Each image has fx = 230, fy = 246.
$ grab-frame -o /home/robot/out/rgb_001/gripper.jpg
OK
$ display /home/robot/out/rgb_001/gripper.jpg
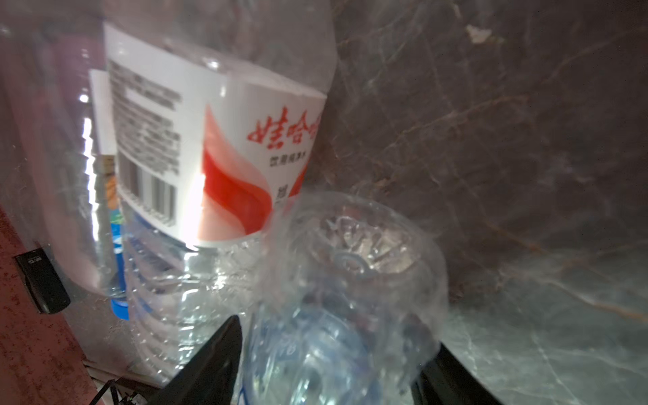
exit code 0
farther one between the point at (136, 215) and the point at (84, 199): the point at (84, 199)
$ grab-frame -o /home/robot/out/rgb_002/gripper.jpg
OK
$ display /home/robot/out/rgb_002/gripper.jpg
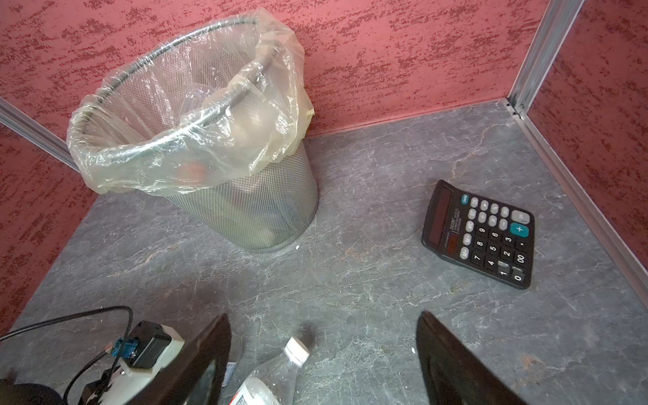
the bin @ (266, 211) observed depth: 0.34 m
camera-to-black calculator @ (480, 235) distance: 0.34 m
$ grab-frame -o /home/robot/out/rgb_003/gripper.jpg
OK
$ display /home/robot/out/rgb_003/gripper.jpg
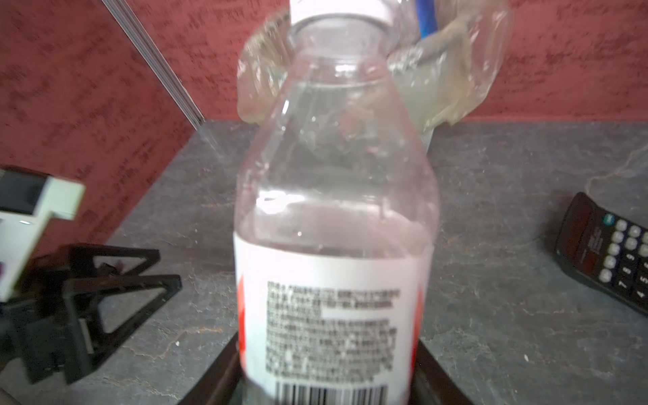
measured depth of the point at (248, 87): 0.30 m
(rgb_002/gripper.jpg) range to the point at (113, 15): 0.41 m
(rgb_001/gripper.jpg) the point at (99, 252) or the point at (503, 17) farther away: the point at (99, 252)
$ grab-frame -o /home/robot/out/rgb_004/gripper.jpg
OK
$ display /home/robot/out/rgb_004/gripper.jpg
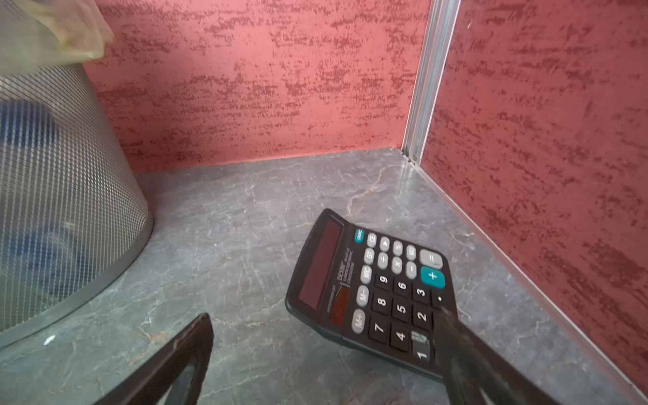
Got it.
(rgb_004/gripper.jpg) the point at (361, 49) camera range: 0.39 m
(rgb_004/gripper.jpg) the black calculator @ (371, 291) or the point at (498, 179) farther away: the point at (498, 179)
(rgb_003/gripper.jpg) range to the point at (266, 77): 0.24 m
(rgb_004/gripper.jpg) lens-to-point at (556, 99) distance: 0.24 m
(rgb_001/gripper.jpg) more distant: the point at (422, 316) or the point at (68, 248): the point at (68, 248)
